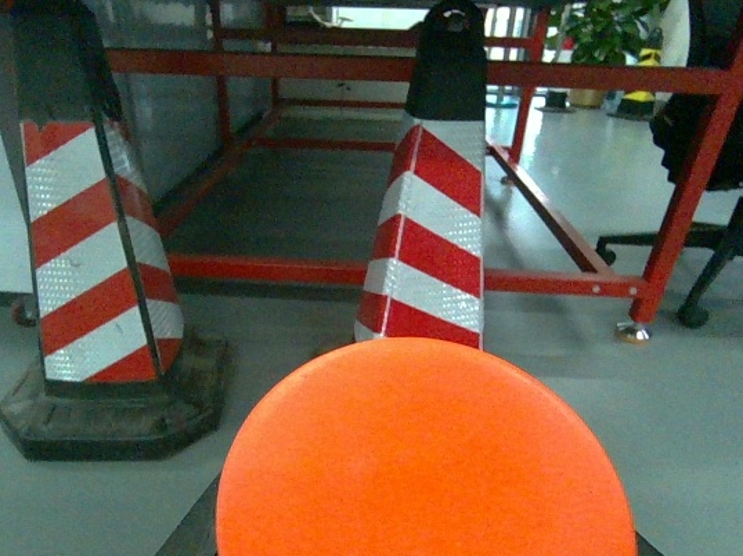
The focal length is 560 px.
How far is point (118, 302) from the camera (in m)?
0.859
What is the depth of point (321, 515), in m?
0.062
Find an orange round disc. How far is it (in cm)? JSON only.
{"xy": [425, 504], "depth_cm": 6.2}
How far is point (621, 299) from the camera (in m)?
1.471
